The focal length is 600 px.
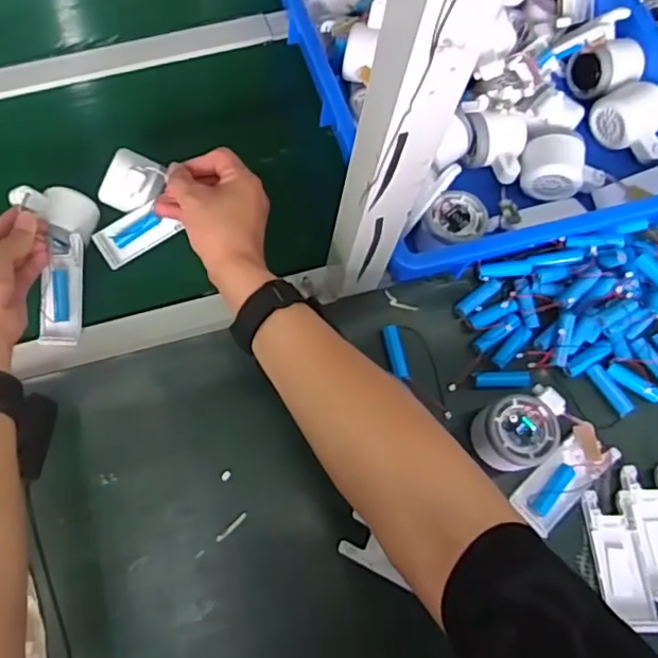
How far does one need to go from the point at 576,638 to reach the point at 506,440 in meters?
0.22

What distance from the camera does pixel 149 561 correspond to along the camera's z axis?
50.9 centimetres

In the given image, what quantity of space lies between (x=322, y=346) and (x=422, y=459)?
0.10 m

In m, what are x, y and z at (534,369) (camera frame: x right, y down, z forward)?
(0.191, 0.037, 0.600)

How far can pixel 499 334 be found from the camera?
1.957 feet

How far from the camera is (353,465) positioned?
41.4 cm

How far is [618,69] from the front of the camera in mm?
690

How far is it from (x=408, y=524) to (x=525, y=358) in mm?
266

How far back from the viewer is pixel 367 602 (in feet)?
1.70

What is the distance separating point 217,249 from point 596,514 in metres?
0.39

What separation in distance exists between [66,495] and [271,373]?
0.729 feet

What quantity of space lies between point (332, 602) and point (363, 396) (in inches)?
8.16

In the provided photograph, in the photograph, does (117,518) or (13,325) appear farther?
(117,518)

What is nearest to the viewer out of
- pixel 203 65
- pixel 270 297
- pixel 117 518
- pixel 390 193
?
pixel 390 193

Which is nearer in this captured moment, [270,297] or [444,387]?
[270,297]

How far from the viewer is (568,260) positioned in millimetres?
610

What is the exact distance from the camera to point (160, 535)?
51.4 centimetres

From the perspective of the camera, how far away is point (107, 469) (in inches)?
20.69

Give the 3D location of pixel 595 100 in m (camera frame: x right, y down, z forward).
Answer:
(0.287, -0.251, 0.677)

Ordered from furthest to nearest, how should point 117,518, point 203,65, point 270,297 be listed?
point 203,65 → point 117,518 → point 270,297

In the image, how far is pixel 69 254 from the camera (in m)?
0.55

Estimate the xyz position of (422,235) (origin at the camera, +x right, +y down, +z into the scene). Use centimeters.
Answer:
(8.8, -9.2, 59.1)

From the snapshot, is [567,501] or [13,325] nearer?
[13,325]
